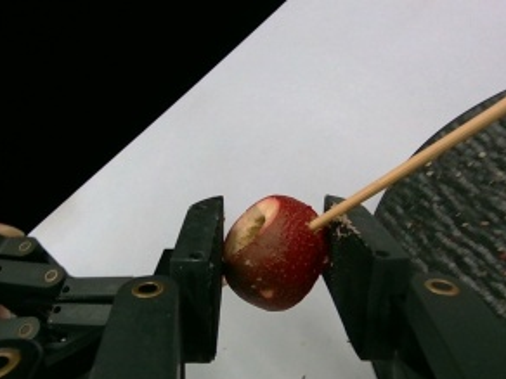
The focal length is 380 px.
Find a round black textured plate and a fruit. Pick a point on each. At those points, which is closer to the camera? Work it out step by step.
Round black textured plate: at (501, 217), depth ≈ 16.0 cm
Fruit: at (276, 251), depth ≈ 9.5 cm
Compare the depths: 9.5 < 16.0
Closer to the camera: fruit
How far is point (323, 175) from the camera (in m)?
0.247
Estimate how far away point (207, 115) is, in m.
0.382
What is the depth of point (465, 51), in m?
0.248
